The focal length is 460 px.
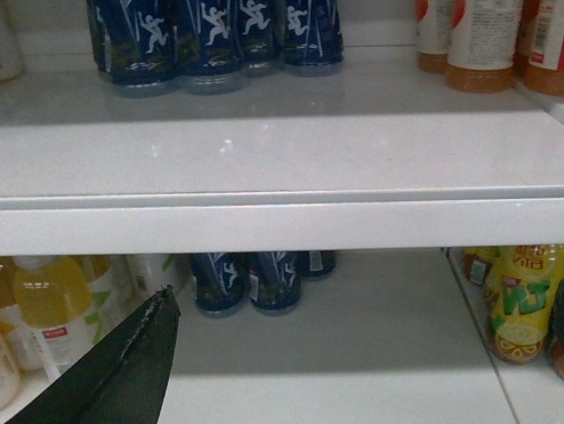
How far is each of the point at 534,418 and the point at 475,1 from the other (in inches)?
16.22

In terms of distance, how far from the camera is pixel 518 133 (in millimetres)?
337

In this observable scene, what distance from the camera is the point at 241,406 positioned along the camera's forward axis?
19.78 inches

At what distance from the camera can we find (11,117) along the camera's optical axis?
0.442 metres

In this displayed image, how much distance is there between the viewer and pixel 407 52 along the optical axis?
0.540 m

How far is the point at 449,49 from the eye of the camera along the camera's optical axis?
17.14 inches

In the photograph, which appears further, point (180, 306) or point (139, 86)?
point (180, 306)

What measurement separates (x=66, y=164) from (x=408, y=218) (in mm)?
242

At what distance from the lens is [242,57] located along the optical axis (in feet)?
1.553

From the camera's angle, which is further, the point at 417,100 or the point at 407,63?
the point at 407,63

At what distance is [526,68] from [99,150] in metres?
0.381

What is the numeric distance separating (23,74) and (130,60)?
0.214 m

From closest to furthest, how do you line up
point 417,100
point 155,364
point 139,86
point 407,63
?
point 155,364
point 417,100
point 139,86
point 407,63

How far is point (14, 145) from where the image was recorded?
1.244 ft

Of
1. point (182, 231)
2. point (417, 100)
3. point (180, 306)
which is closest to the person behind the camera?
point (182, 231)

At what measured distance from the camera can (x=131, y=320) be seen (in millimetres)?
89

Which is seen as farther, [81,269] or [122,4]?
[81,269]

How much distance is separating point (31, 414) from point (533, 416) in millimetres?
515

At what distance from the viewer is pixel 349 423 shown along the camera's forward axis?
470 millimetres

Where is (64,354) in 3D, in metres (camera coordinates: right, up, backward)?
(-0.223, -0.147, -0.493)

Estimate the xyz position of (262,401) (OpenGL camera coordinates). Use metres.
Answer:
(-0.021, -0.206, -0.504)

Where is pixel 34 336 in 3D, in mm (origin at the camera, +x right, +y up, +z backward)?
(-246, -125, -483)

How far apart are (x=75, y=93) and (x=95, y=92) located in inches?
0.86
